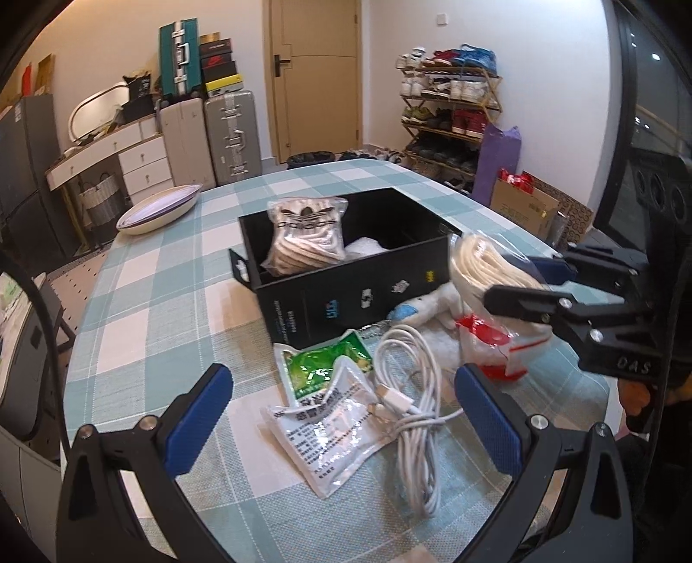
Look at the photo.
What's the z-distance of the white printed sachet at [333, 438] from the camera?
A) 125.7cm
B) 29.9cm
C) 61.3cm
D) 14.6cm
D)
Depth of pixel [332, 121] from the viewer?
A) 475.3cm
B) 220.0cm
B)
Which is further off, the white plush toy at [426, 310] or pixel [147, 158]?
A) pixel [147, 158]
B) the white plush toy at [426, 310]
A)
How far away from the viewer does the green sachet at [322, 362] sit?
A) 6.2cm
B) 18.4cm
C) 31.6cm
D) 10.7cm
B)
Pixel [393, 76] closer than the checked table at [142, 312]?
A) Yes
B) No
B)
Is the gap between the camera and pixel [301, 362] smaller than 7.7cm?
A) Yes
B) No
B)
